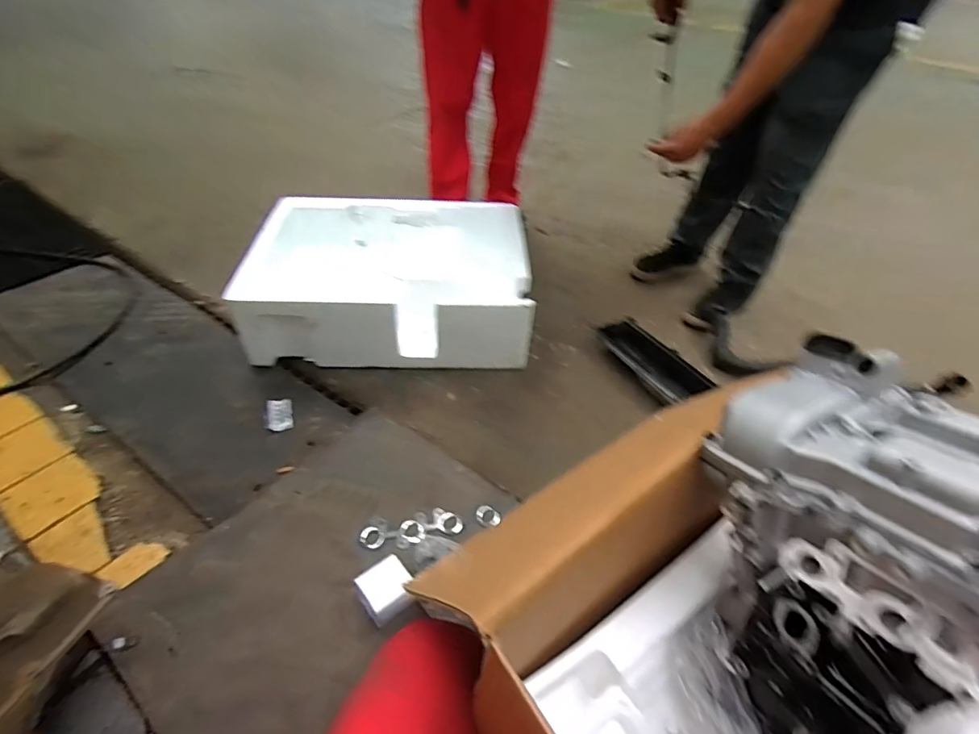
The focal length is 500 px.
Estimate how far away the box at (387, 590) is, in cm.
84.3
